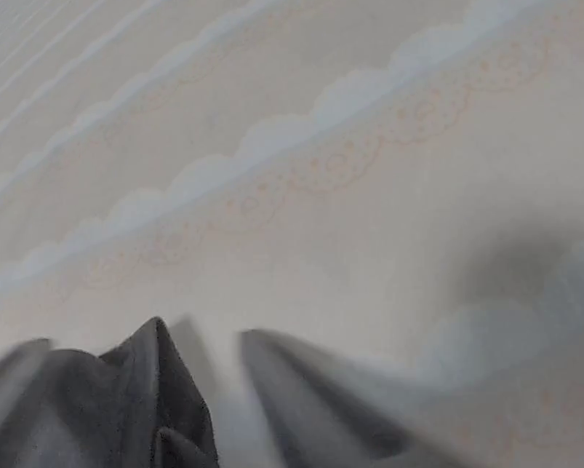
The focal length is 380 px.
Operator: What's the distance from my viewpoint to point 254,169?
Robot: About 12.1 cm.
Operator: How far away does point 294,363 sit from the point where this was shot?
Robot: About 8.8 cm.
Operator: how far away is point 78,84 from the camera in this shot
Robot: About 19.6 cm.
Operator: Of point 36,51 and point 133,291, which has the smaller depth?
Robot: Point 133,291.
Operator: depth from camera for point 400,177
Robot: About 10.3 cm.
